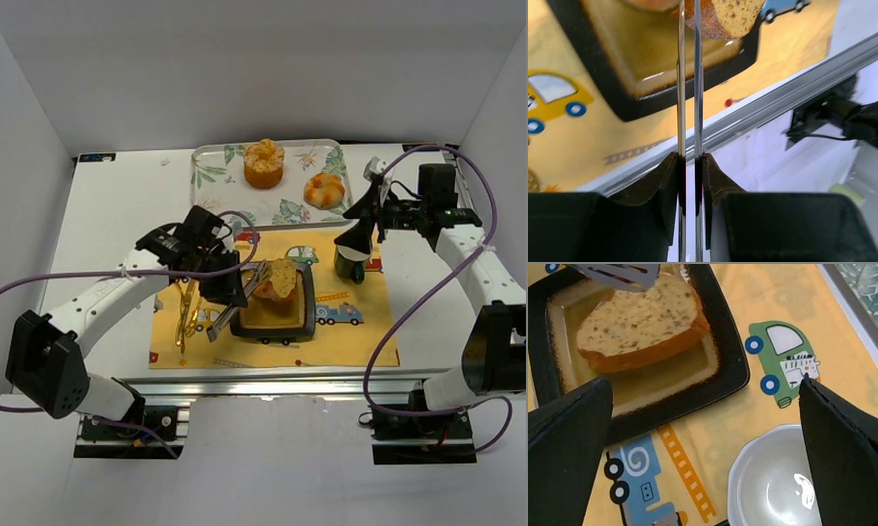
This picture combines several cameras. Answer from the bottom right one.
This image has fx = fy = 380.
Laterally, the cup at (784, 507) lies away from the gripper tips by 1.8 inches to the right.
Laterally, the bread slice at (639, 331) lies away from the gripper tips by 2.3 inches to the left.
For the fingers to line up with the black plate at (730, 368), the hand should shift 0.6 inches to the right.
